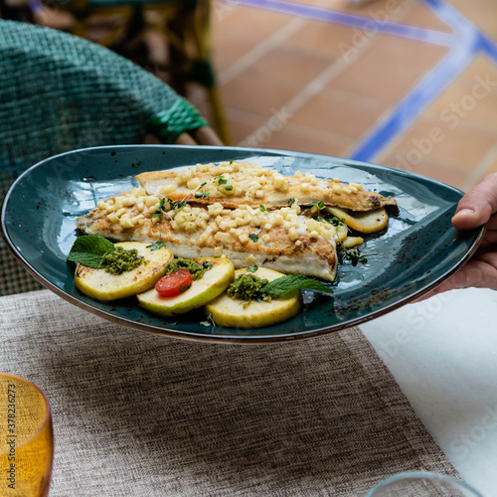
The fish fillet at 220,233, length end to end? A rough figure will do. 7 in
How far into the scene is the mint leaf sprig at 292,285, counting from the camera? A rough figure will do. 23 in
